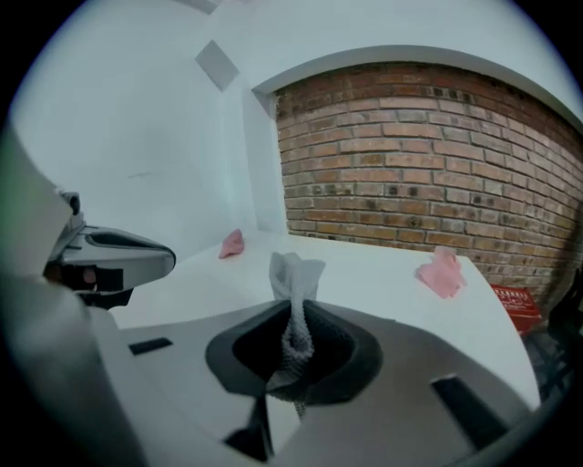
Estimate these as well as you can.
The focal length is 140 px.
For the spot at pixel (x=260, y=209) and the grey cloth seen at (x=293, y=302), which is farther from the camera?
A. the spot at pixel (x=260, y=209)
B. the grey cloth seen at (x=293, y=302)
A. the spot at pixel (x=260, y=209)
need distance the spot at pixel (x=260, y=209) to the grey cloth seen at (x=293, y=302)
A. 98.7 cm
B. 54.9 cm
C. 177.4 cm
B. 54.9 cm
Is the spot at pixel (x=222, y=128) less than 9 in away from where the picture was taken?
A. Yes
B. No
B. No
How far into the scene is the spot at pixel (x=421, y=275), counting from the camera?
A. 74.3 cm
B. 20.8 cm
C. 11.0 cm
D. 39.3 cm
B. 20.8 cm
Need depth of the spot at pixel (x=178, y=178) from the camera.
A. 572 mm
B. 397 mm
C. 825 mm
B. 397 mm
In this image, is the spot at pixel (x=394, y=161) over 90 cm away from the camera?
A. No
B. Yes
A. No
